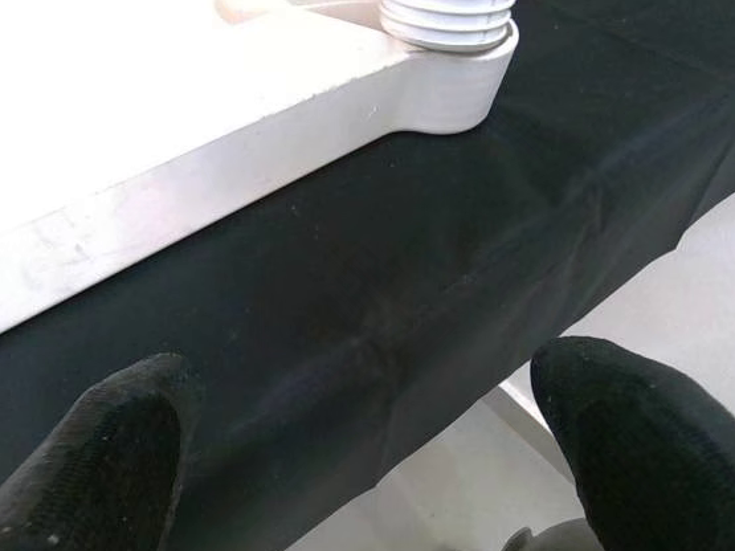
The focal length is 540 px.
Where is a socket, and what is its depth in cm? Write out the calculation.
Position in the image: (452, 39)
Opposite edges: (380, 19), (510, 19)
Size in pixels = 510 - 380 = 130 px
Physical size ≈ 5.2 cm
Depth = focal length * physical size / size in pixels = 540 * 5.2 / 130 = 21.6 cm
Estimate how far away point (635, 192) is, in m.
0.24
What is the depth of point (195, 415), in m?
0.10
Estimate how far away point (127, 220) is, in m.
0.18
